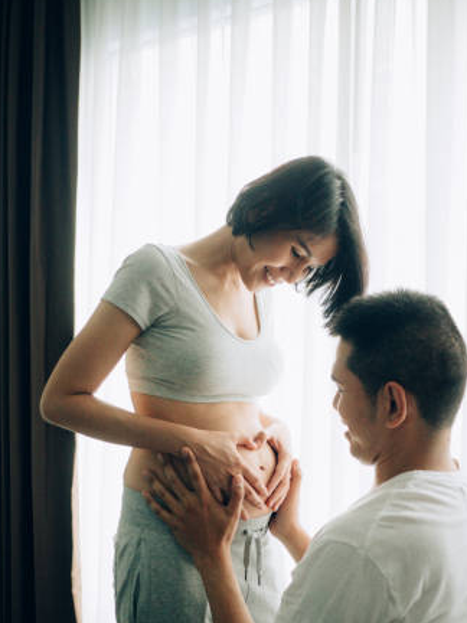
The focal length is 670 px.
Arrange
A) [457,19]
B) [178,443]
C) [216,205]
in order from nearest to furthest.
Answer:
[178,443] → [457,19] → [216,205]

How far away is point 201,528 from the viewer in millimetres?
1063

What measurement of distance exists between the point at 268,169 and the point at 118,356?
78 centimetres

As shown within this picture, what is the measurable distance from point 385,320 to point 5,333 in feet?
4.97

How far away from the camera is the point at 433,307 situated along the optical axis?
0.92 meters

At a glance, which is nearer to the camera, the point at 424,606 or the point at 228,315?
the point at 424,606

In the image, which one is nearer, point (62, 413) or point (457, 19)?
point (62, 413)

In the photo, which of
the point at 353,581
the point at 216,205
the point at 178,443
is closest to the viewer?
the point at 353,581

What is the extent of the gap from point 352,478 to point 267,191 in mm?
762

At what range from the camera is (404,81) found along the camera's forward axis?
157 cm

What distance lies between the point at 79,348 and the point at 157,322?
148 mm

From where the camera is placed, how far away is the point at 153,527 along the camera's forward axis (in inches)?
46.6

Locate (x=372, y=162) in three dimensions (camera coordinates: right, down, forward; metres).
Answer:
(0.33, -0.35, 1.57)

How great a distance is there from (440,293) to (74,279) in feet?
3.59

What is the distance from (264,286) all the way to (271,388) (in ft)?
0.70

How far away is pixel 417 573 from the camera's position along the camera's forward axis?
2.55 feet

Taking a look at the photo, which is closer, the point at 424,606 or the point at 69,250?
the point at 424,606

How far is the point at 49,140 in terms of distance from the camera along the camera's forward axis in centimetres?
208

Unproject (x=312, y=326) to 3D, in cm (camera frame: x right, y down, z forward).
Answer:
(20, 4, 167)

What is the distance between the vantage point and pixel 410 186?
5.09 feet

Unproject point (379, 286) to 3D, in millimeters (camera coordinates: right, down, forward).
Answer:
(346, -59, 1569)

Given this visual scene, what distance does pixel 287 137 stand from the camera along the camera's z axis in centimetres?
173

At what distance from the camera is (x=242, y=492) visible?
1.10 metres
